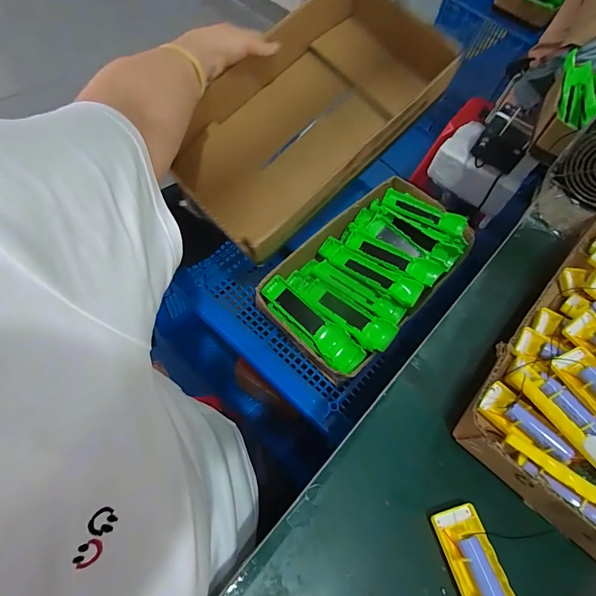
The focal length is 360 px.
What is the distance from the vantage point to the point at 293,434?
3.378ft

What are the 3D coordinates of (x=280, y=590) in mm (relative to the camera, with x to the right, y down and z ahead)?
(-15, 246, 301)

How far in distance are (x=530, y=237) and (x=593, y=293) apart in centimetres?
13.4

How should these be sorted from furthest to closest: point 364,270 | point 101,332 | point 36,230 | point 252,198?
point 364,270 → point 252,198 → point 101,332 → point 36,230

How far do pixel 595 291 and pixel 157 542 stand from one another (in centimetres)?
53.0

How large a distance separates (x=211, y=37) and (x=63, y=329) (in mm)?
443

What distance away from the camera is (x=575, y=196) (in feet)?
1.725

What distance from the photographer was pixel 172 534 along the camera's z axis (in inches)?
7.56

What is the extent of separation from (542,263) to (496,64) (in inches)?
53.18

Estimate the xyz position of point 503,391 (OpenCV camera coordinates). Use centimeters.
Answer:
(22.3, 10.2, 38.8)

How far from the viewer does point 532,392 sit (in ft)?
1.190

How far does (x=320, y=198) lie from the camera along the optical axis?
0.486 m

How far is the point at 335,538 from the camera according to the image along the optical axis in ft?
1.058

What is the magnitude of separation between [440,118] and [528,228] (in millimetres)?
1362

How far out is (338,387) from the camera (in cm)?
60.5

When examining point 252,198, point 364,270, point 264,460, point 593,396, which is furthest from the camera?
point 264,460

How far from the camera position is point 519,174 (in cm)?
84.7

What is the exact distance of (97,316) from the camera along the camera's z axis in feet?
0.603

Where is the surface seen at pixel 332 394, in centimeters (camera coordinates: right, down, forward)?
(5.8, 16.2, 59.9)

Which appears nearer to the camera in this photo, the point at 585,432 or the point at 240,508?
the point at 585,432

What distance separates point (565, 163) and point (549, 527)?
0.468 metres

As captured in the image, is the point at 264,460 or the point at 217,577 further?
the point at 264,460
